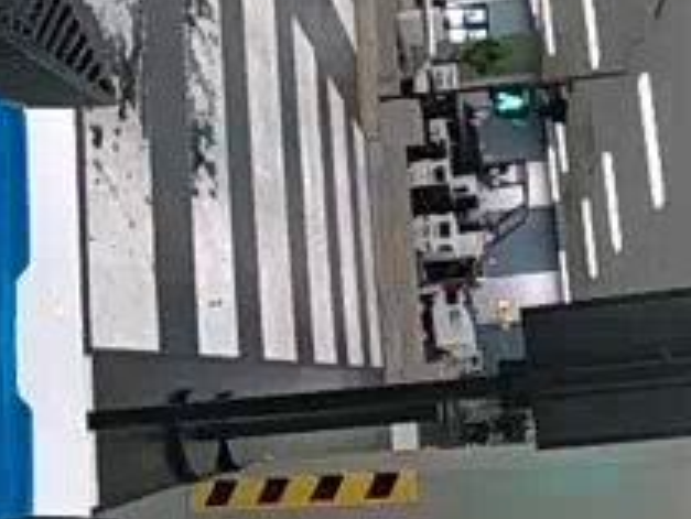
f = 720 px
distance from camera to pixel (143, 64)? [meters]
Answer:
The distance from the camera to pixel (143, 64) is 2.55m.
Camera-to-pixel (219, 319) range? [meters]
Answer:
The camera is separated from pixel (219, 319) by 2.93m.
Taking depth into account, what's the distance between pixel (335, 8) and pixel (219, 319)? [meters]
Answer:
From pixel (335, 8) to pixel (219, 319) it is 3.94m.
